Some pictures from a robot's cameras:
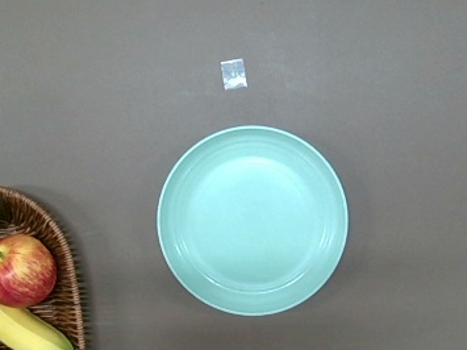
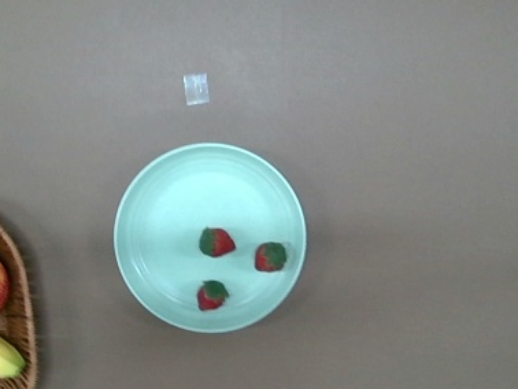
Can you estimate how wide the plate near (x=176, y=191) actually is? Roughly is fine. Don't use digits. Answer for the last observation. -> eight inches
